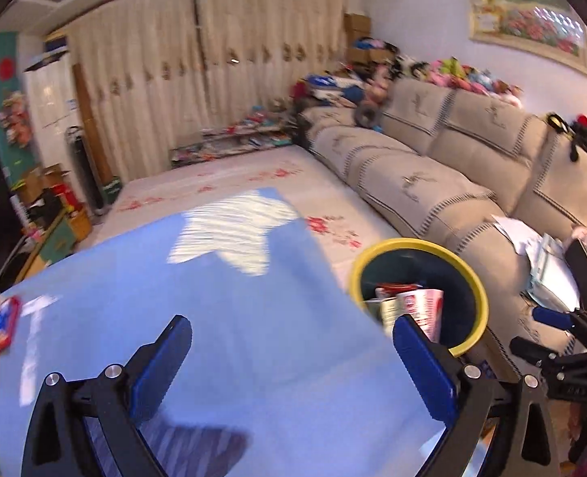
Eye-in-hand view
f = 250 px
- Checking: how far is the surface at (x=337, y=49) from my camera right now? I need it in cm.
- Roughly 215.9cm.
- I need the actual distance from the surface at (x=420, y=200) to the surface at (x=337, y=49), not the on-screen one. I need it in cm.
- Estimated: 228.1cm.
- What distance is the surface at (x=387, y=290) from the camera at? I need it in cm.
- I'd estimate 39.2cm.
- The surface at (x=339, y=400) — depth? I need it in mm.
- Roughly 180mm from the viewpoint.
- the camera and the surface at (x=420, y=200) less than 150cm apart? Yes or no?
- yes
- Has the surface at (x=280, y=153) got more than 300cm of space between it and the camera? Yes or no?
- no
